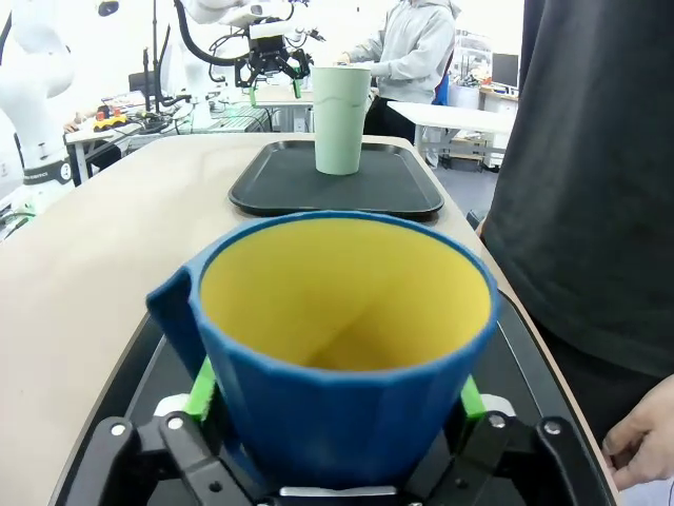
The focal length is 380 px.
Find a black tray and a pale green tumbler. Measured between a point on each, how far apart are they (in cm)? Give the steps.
Black tray: at (281, 181), depth ≈ 52.6 cm
Pale green tumbler: at (340, 86), depth ≈ 48.7 cm
Gap in the image plane ≈ 15.2 cm
Depth gap = 52.6 - 48.7 = 3.9 cm
Total distance = sqrt(gap in the image plane^2 + depth gap^2) = sqrt(15.2^2 + 3.9^2) = 15.7 cm
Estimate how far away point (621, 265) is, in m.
0.221
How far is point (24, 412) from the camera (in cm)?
17.1
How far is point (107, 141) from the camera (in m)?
1.917
